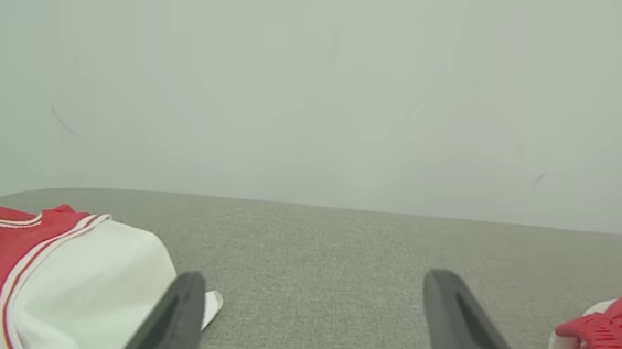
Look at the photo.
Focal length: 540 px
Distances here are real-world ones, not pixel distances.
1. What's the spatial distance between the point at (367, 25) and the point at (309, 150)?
It comes to 15.0 centimetres.
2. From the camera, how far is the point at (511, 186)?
Approximately 66.7 centimetres.
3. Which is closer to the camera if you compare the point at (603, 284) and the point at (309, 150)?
The point at (603, 284) is closer to the camera.
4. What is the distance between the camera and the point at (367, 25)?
62.0 centimetres, roughly.
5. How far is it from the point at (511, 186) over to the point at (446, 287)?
Around 60.9 centimetres.
